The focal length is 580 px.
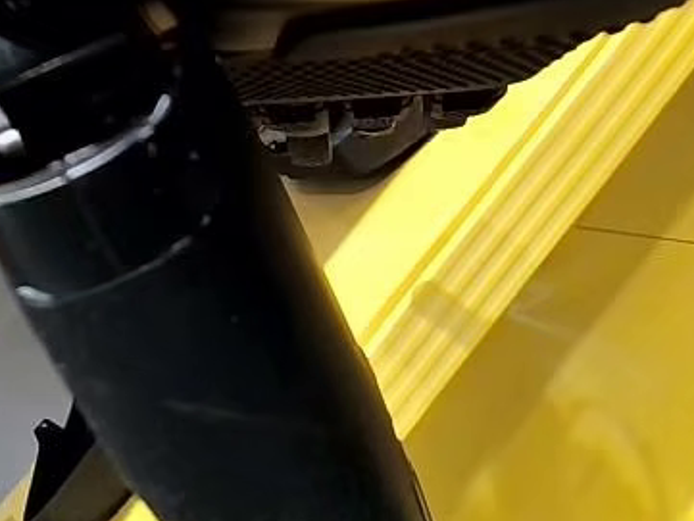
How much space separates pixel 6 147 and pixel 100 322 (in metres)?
0.020

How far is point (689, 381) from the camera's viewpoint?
0.508 metres

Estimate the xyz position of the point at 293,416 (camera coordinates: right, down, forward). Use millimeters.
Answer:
(-6, 17, 63)

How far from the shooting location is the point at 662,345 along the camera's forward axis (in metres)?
0.546

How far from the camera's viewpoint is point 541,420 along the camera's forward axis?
579mm

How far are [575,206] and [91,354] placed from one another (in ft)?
0.808

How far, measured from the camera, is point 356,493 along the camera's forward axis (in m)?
0.070

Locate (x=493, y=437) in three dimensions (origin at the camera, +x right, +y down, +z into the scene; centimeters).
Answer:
(14.5, 17.6, 60.3)

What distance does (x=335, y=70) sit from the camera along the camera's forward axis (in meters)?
0.070

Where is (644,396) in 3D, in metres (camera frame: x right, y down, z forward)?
(0.253, 0.116, 0.524)

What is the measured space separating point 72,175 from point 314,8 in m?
0.027

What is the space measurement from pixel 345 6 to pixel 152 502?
0.192 ft

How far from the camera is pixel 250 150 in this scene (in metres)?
0.060

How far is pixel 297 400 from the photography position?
6.3cm

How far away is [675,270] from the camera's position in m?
0.589

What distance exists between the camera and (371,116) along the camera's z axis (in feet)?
0.357

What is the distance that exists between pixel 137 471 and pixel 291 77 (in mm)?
50
